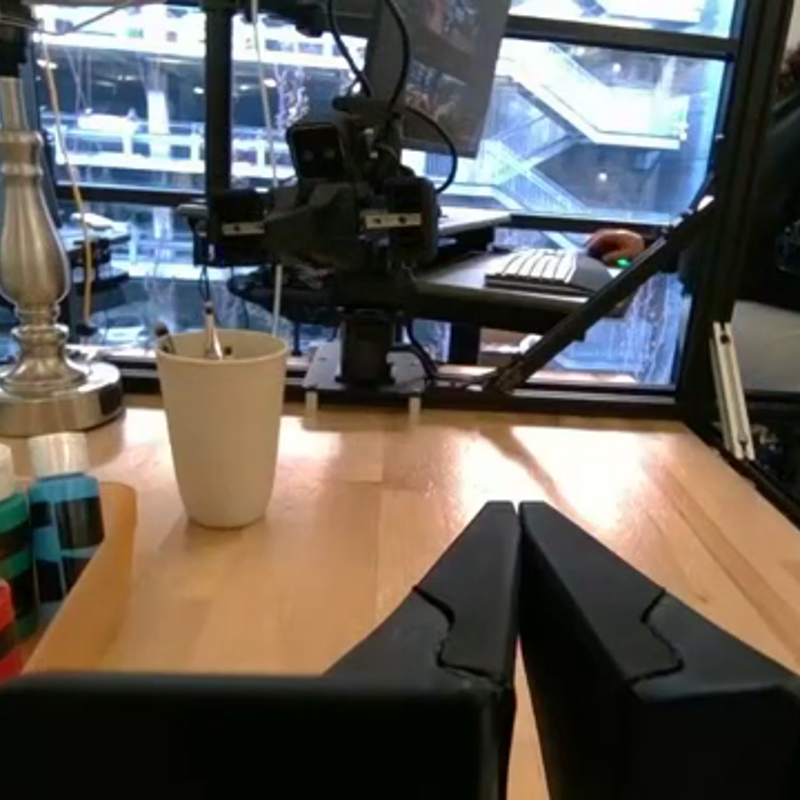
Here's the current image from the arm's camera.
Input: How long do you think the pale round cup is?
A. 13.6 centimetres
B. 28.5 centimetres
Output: A. 13.6 centimetres
